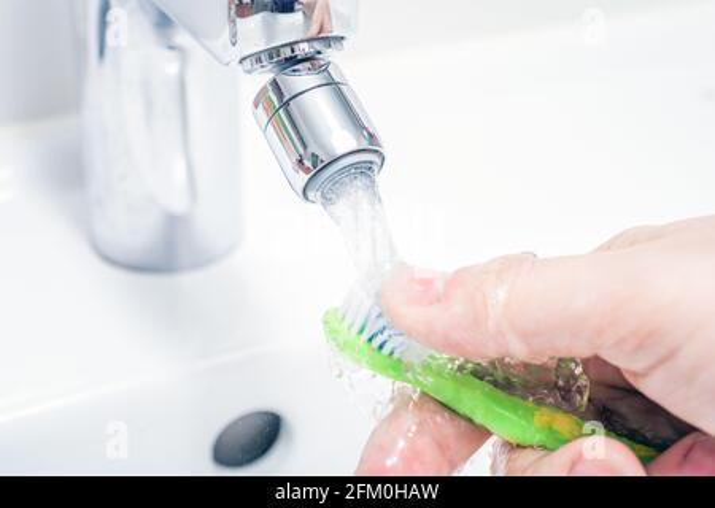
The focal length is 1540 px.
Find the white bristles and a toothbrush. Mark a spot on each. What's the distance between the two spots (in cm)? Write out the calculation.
White bristles: pixel (378, 327), depth ≈ 33.9 cm
Toothbrush: pixel (453, 380), depth ≈ 34.1 cm
Gap across the image ≈ 2.0 cm
Depth gap = 34.1 − 33.9 = 0.2 cm
Straight-line distance = √(gap across the image² + depth gap²) = √(2.0² + 0.2²) = 2.0 cm
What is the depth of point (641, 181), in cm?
46.3
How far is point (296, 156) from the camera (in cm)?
33.0
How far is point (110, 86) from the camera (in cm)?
37.8
